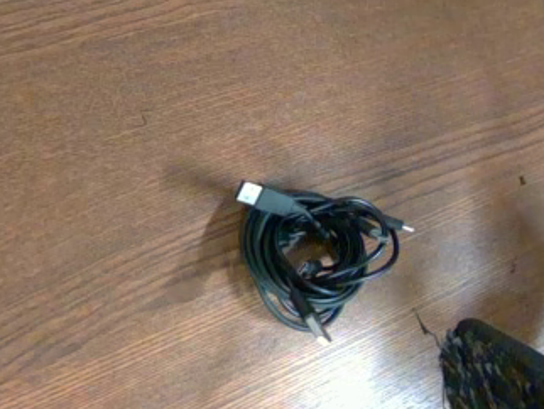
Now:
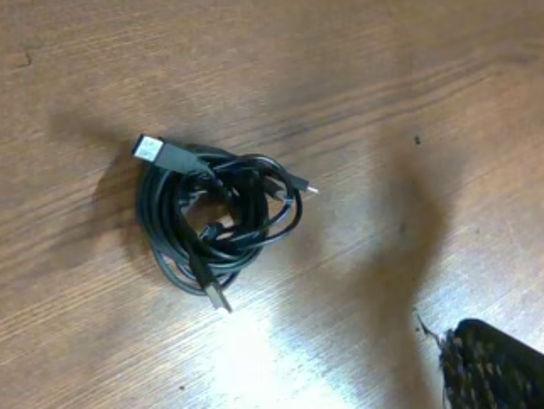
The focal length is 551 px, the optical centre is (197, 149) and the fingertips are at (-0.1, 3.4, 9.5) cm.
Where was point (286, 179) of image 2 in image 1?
[380, 219]
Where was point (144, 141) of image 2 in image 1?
[245, 186]
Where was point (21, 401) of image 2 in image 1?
out of view
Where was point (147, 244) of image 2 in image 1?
[252, 282]
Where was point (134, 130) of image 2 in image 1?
[236, 179]
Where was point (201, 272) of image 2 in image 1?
[303, 306]
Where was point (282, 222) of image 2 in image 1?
[379, 259]
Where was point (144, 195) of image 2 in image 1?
[247, 236]
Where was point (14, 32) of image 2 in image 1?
[131, 98]
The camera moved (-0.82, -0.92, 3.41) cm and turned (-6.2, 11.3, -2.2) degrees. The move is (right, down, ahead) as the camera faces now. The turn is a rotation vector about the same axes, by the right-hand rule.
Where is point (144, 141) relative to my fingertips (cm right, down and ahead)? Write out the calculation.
Same point in image 1: (245, 186)
Lens distortion: small
Without the rotation = (245, 186) rotated by (6.2, -11.3, 2.2) degrees = (136, 126)
Parallax in y = 126 - 141 = -15 px
Pixels from centre = 126 - 149 = -23 px
Depth = (focal length * move down - pixels from centre * move ahead) / parallax = (551 * (-0.92) - (-23) * 3.41) / (-15) = (-506.92 - (-78.43)) / (-15) = -428.49 / (-15) = 28.6 cm
Right of the camera = (x - centre x) * depth / focal length = (144 - 197) * 28.6 / 551 = -2.8 cm
Down from the camera = (y - centre y) * depth / focal length = (141 - 149) * 28.6 / 551 = -0.4 cm
From the fingertips = (right, down, depth) - fingertips = (-2.8, -0.4, 28.6) - (-0.1, 3.4, 9.5) = (-2.7, -3.8, 19.1) cm
Between the fingers? no
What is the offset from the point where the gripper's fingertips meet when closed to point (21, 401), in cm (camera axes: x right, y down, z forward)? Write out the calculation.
Same point in image 1: out of view, so can't triangulate
Depth ≈ 27.2 cm
Right of the camera = (x - centre x) * depth / focal length = (21 - 197) * 27.2 / 551 = -8.7 cm
Down from the camera = (y - centre y) * depth / focal length = (401 - 149) * 27.2 / 551 = 12.4 cm
From the fingertips = (right, down, depth) - fingertips = (-8.7, 12.4, 27.2) - (-0.1, 3.4, 9.5) = (-8.6, 9.0, 17.7) cm
Between the fingers? no
